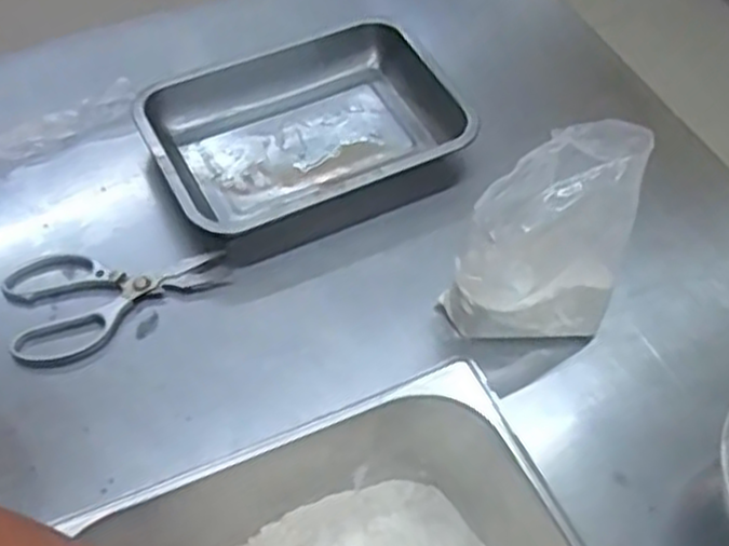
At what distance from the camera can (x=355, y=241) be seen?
0.81m

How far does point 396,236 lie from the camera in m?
0.82

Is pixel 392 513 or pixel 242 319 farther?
pixel 242 319

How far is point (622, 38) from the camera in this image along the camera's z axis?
2316 mm

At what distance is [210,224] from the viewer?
76.0 centimetres

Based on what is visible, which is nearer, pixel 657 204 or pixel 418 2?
pixel 657 204

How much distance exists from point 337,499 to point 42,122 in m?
0.51

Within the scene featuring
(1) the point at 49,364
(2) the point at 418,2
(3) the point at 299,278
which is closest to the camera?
(1) the point at 49,364

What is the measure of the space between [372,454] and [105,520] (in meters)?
0.19

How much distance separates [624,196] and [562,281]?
0.301 feet

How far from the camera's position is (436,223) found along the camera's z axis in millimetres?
829

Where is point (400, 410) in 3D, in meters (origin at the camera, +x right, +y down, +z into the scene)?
(0.024, 0.092, 0.561)

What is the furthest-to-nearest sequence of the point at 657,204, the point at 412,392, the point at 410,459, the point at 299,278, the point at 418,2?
the point at 418,2, the point at 657,204, the point at 299,278, the point at 410,459, the point at 412,392

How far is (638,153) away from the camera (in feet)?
2.11

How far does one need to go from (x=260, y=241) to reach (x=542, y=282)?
272 mm

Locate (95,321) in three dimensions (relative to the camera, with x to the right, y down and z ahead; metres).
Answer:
(-0.236, 0.042, 0.735)

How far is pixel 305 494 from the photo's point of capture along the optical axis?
61.3 cm

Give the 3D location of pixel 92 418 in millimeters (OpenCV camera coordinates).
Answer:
(-225, 120, 691)

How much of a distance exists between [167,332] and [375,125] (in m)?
0.33

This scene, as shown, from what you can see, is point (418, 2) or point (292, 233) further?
point (418, 2)

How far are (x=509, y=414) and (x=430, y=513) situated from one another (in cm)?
12.7

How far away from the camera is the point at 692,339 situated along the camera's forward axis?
2.549 ft

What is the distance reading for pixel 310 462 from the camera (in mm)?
572
